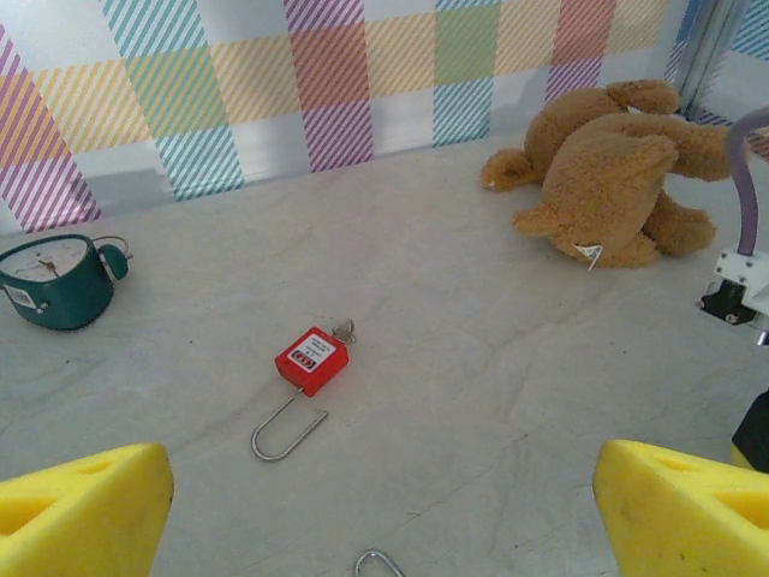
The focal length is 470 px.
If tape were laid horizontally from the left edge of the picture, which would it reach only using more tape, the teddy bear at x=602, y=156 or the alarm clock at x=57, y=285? The teddy bear
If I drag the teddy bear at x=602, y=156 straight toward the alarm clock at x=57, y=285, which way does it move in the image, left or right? Left
